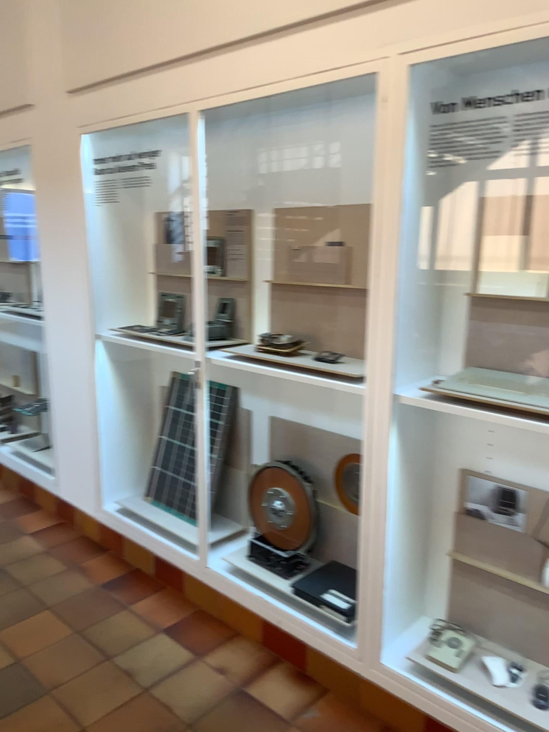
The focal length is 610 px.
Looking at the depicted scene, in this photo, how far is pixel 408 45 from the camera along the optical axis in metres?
1.72

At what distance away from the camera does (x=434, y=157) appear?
2.09 meters

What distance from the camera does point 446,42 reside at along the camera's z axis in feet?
5.39

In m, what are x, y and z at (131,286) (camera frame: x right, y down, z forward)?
(-0.78, -0.40, 3.33)

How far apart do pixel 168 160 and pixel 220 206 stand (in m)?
0.50

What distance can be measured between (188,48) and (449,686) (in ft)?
8.06

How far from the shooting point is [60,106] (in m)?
3.03

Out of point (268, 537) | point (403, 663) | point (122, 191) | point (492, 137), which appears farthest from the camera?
point (122, 191)

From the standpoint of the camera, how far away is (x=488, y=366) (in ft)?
6.76

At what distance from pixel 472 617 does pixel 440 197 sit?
1.52 metres

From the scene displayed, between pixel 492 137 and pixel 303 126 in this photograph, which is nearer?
pixel 492 137

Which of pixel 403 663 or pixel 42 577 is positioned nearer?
pixel 403 663

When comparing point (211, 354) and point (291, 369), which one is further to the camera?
point (211, 354)

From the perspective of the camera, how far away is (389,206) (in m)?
1.84

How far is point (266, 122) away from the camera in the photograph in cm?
262

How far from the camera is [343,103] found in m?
2.34

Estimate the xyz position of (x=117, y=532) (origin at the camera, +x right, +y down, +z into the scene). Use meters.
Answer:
(-0.83, 0.92, 3.23)

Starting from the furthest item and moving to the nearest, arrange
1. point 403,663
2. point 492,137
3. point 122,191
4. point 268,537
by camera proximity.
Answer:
point 122,191, point 268,537, point 403,663, point 492,137

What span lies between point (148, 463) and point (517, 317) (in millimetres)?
2289

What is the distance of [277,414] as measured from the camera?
9.12 ft

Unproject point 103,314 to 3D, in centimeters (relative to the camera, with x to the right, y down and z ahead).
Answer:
(-90, -23, 320)

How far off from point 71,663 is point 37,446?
7.29ft

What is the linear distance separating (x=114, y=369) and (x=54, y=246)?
0.74 m
